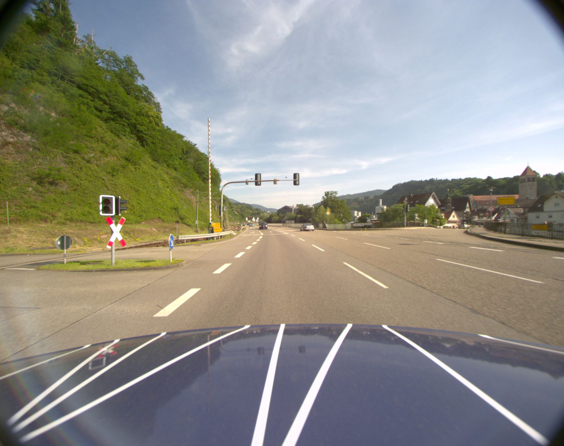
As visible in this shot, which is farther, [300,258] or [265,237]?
[265,237]

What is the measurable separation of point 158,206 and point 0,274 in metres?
27.8

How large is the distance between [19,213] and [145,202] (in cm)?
1521

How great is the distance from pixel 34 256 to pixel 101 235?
716 centimetres

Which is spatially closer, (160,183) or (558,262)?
(558,262)

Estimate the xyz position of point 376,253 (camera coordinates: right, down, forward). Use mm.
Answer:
(4492, 1369, 9495)

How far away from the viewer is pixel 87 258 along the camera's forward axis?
10.9 meters

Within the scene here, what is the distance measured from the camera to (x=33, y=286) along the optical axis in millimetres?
6019

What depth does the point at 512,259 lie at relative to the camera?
758cm

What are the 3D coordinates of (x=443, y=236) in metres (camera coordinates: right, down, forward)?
(13.75, 0.97, 17.02)

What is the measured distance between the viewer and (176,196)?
4167cm

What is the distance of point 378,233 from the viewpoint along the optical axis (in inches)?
875

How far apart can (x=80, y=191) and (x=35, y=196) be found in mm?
4406

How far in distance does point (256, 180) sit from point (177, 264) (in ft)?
48.3

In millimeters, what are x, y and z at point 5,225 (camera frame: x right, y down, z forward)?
(-21123, -9, 15046)

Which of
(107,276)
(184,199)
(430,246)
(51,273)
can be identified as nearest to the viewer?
(107,276)

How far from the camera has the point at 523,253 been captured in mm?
8807

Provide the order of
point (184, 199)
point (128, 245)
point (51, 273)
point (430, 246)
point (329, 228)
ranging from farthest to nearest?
point (184, 199) > point (329, 228) > point (128, 245) > point (430, 246) > point (51, 273)

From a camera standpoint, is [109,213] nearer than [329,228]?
Yes

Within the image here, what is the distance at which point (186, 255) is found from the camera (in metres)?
11.2

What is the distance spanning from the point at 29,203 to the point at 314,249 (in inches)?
1000

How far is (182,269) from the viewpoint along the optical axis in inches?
303

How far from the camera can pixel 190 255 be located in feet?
37.1
